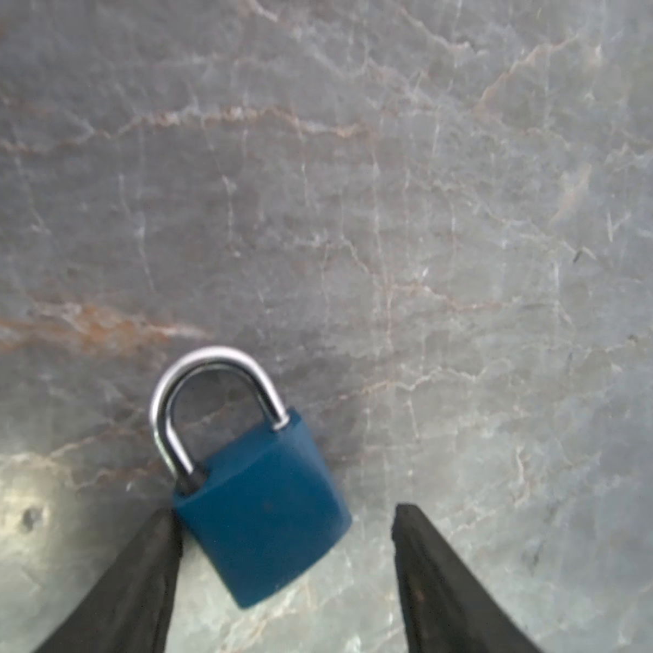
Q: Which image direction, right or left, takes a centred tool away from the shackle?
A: right
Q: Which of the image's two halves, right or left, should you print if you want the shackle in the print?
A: left
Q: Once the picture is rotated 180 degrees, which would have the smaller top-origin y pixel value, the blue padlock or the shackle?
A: the blue padlock
